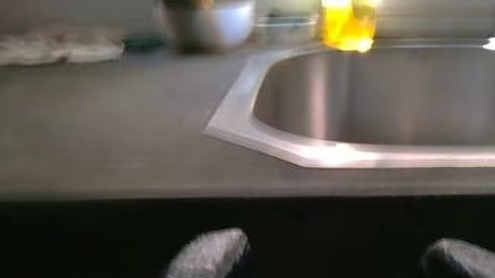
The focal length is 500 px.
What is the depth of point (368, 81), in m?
0.728
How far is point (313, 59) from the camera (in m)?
0.682
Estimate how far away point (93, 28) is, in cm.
78.9
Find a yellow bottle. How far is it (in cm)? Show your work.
Pixel: (348, 15)
Edges: (322, 12), (374, 12)
Span in the image = 374 − 322 = 52 px
Physical span ≈ 7.5 cm
Distance = focal length × physical span / span in the image = 500 × 7.5 / 52 = 72.1 cm
